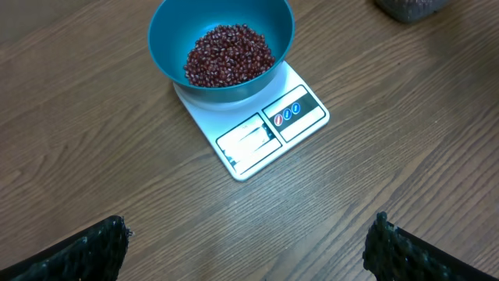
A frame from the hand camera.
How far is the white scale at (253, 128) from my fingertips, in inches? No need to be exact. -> 9 in
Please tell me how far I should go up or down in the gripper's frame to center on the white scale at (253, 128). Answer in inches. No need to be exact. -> Down 2 in
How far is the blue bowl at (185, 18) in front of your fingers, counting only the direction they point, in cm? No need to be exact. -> 30 cm
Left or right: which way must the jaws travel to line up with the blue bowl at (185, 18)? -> Left
